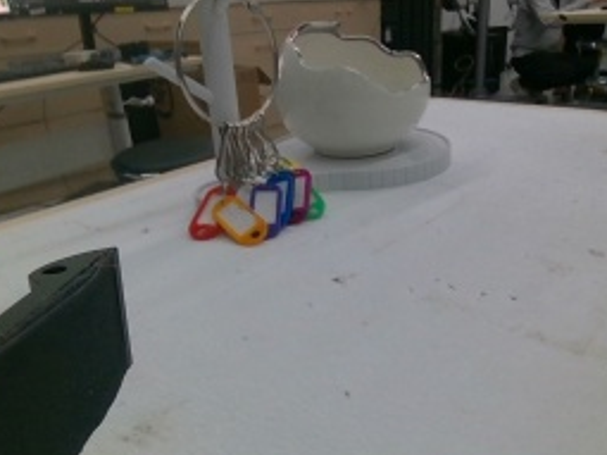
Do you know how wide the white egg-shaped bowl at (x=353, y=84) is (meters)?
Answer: Maybe 0.117 meters.
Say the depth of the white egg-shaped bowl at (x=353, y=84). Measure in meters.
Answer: Close to 0.387 meters.
